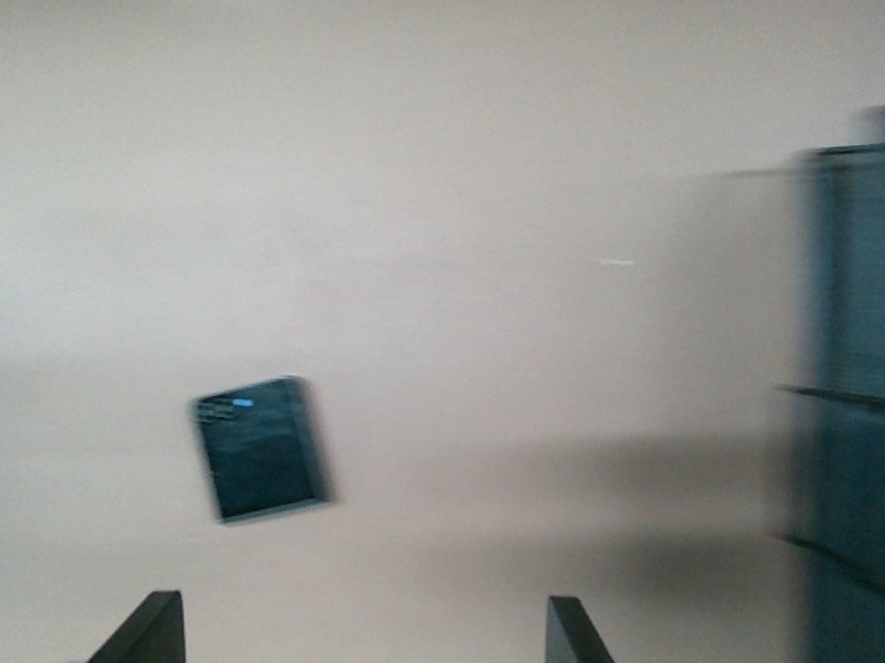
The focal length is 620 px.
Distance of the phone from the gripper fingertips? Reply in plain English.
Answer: From the end effector fingertips to the phone it is 25.3 cm.
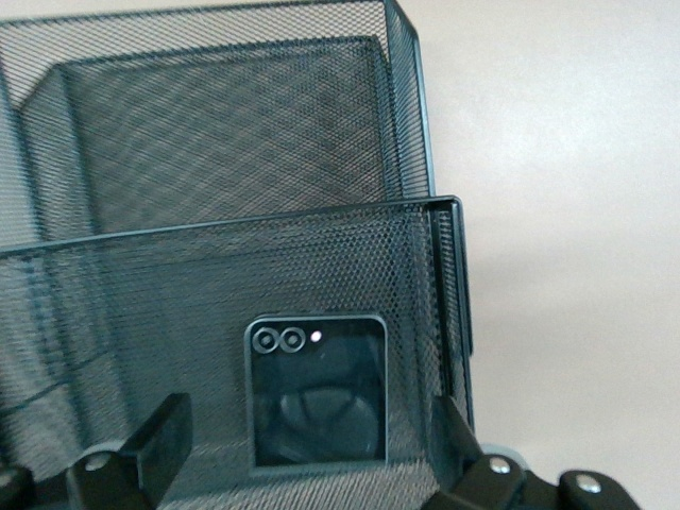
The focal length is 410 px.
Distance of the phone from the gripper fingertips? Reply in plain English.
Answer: From the end effector fingertips to the phone it is 4.7 cm.
